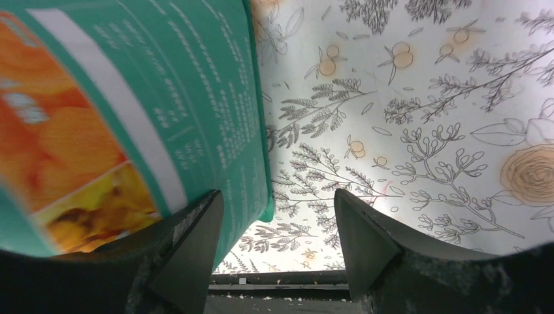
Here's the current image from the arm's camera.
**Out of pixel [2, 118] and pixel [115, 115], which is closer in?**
pixel [2, 118]

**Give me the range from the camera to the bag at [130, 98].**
11.0 cm

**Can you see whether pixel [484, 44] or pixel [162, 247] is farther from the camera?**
pixel [484, 44]

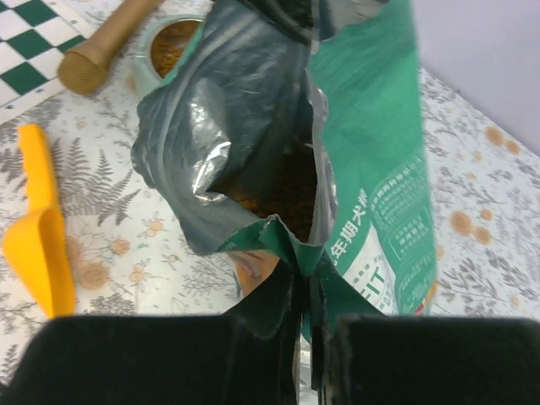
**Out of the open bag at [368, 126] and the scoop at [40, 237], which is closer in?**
the open bag

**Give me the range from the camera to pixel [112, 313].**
39.7 cm

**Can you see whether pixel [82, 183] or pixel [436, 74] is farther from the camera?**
pixel [436, 74]

